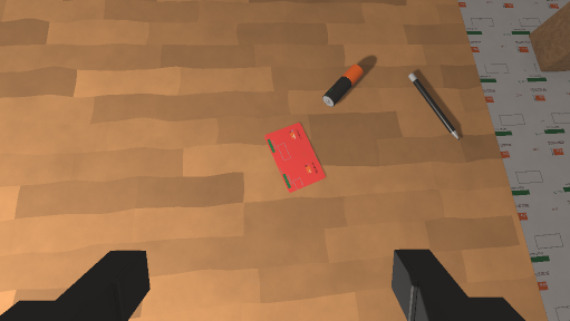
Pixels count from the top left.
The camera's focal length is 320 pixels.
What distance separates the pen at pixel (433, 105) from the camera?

From the lens, the pen at pixel (433, 105) is about 45.4 centimetres away.

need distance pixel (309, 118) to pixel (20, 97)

The real-world distance between pixel (309, 118) and pixel (20, 97) is approximately 37.6 centimetres.

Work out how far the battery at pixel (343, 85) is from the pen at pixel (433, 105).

The estimated distance from the pen at pixel (433, 105) to the battery at pixel (343, 85) is 14.0 centimetres.

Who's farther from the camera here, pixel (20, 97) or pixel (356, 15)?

Of the two, pixel (20, 97) and pixel (356, 15), the farther is pixel (356, 15).

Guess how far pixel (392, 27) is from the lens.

The distance between the camera and pixel (392, 27) comes out to 49.8 centimetres.

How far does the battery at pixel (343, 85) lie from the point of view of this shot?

The battery at pixel (343, 85) is at a depth of 43.8 centimetres.

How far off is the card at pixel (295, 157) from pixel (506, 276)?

Measured point to point, pixel (506, 276) and the card at pixel (295, 157) are 31.5 centimetres apart.

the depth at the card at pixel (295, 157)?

From where the picture was taken, the card at pixel (295, 157) is about 42.4 centimetres away.

